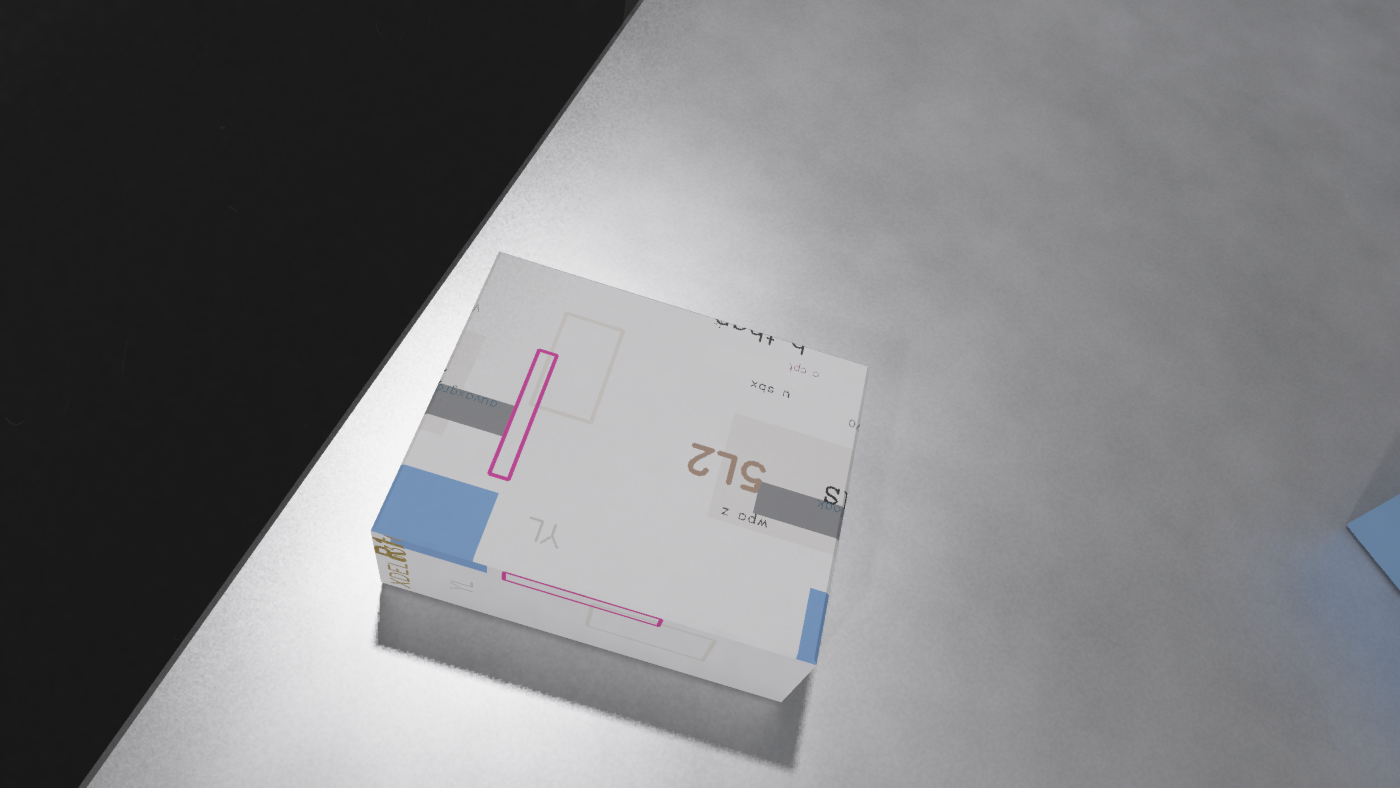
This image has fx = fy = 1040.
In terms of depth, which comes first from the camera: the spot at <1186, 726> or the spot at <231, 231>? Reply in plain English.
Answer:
The spot at <1186, 726> is in front.
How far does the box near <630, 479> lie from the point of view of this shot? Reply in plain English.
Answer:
Roughly 7.8 in.
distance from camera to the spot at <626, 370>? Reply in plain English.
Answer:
It's about 8.2 in away.
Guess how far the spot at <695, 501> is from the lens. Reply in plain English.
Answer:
It's 7.8 in away.
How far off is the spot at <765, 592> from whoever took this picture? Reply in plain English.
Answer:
Maybe 7.5 in.
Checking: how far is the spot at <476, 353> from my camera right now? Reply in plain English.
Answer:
Around 8.1 in.
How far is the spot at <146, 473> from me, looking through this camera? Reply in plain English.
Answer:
Roughly 14.5 in from the viewpoint.
